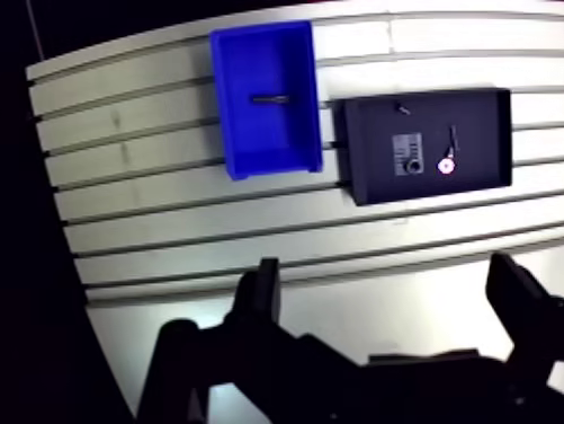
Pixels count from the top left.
- Poking the pale washer at (445, 166) so it moves away from the image's vertical centre line: right or left side?
- left
- If you widened the canvas to add room next to the dark bolt at (270, 99) on the side away from the small dark screw at (449, 140), which edge would you extend, right or left?
- left
- If this camera image were flipped horizontally twice, which side of the small dark screw at (449, 140) would the dark bolt at (270, 99) be on: left or right?
- left
